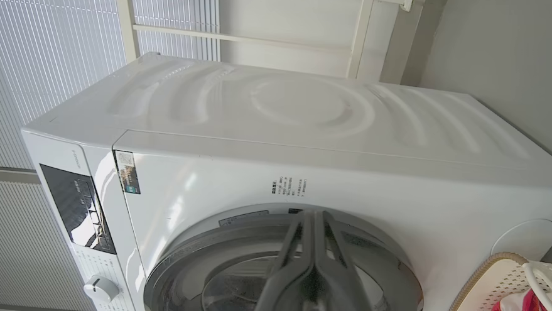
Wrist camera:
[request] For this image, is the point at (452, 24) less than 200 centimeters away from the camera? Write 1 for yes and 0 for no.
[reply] 1
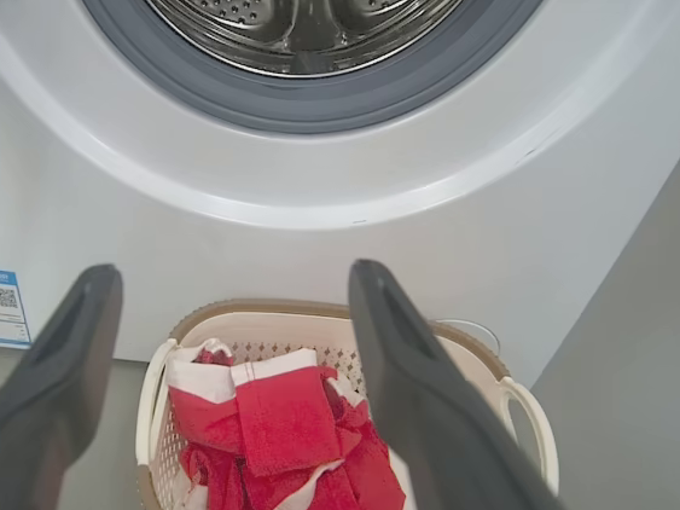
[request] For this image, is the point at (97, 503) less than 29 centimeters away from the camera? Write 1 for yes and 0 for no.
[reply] 0
